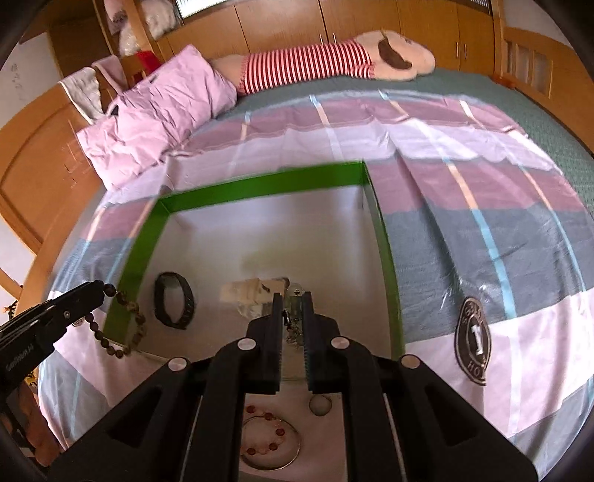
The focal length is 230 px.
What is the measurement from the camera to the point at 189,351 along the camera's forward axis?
212 millimetres

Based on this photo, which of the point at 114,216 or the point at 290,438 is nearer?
the point at 290,438

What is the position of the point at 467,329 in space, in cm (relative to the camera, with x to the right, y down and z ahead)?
(15.1, 7.6, 14.4)

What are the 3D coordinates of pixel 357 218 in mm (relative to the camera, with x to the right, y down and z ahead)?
(78, -29, 270)

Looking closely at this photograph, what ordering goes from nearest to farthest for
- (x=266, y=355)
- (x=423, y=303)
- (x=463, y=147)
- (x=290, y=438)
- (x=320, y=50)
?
1. (x=266, y=355)
2. (x=290, y=438)
3. (x=423, y=303)
4. (x=463, y=147)
5. (x=320, y=50)

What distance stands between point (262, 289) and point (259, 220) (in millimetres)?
146

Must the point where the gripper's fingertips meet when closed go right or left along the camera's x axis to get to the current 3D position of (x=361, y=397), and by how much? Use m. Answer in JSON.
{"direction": "right", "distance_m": 0.019}

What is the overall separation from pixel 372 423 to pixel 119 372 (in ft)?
1.062

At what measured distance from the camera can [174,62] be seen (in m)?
0.527

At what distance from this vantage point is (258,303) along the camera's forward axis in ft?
0.570

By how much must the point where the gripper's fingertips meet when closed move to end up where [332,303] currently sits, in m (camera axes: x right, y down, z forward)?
(0.038, 0.024, 0.086)

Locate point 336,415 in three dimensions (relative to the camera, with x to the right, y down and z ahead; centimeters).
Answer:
(3.7, 14.7, 15.0)

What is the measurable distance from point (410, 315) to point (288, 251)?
15.1 centimetres

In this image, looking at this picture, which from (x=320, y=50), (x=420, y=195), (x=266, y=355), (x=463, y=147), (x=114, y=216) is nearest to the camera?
(x=266, y=355)

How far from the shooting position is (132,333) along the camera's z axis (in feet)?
0.670

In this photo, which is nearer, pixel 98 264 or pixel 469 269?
pixel 469 269

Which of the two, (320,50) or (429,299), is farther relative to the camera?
(320,50)

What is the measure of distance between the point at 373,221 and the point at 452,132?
360 mm

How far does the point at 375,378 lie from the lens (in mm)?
60

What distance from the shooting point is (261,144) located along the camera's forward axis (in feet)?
1.471

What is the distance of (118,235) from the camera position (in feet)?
1.266

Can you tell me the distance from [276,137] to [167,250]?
1.042 feet

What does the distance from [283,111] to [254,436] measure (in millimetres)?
659

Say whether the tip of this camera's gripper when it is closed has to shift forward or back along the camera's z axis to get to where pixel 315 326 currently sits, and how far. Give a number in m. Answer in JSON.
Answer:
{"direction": "back", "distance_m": 0.038}

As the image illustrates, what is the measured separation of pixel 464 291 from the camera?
158 millimetres

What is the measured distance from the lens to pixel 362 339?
186 millimetres

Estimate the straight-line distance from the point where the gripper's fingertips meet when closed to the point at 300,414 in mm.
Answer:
116
